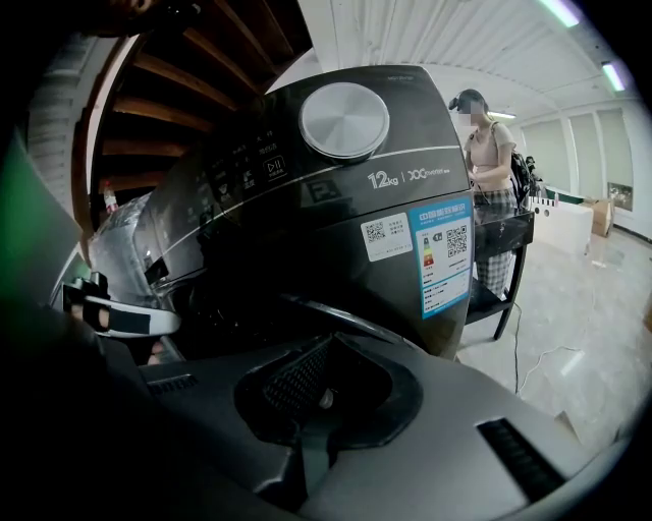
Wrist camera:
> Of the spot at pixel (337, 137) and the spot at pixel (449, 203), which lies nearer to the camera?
spot at pixel (337, 137)
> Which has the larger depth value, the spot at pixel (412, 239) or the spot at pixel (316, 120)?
spot at pixel (412, 239)
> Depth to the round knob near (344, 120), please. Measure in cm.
8.4
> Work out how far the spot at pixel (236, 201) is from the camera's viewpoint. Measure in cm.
12.1
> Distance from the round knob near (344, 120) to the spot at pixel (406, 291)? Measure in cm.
14.9
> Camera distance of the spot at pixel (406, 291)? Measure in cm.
13.5
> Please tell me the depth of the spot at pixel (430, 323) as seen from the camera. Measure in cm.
14.6
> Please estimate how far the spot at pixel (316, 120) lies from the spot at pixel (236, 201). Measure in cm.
9.5
